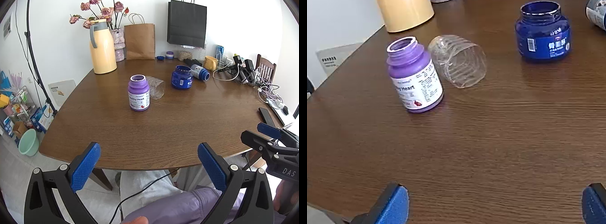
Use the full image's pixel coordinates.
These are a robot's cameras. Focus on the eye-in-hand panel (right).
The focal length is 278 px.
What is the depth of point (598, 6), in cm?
45.3
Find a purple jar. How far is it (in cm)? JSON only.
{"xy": [413, 74], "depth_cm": 35.0}
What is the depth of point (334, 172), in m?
0.329
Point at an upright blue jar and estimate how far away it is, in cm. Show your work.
Pixel: (543, 32)
Edges: (515, 31), (571, 31)
Apparent span = 571 - 515 = 56 px
Physical span: about 8.6 cm
Depth = focal length * physical span / apparent span = 278 * 8.6 / 56 = 42.7 cm
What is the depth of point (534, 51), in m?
0.411
